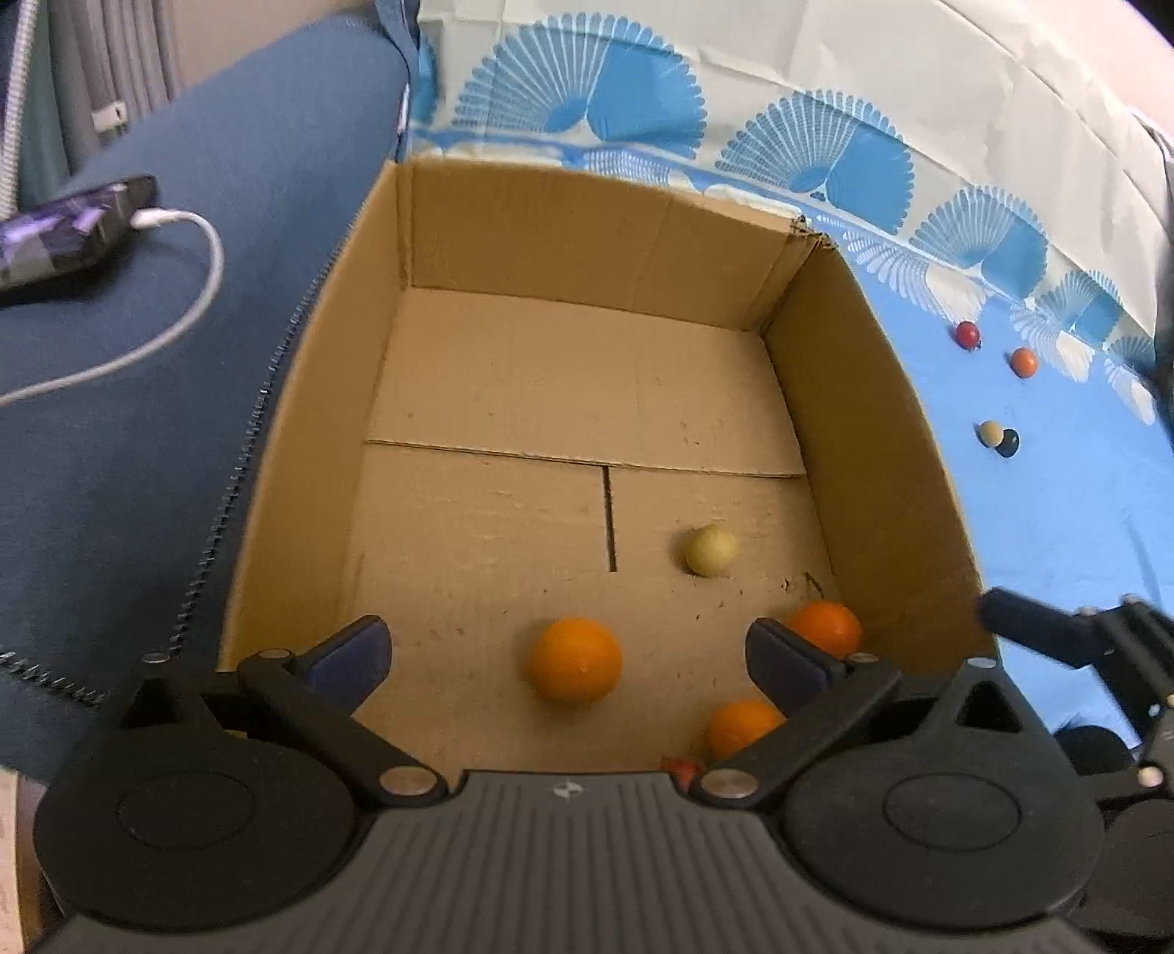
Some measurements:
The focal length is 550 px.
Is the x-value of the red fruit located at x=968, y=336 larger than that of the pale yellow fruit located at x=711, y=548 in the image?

yes

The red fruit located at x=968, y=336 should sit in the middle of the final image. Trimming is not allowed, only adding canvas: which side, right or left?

right

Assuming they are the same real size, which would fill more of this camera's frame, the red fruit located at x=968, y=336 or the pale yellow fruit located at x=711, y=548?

the pale yellow fruit

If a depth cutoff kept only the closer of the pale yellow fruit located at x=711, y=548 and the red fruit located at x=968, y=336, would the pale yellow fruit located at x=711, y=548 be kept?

yes

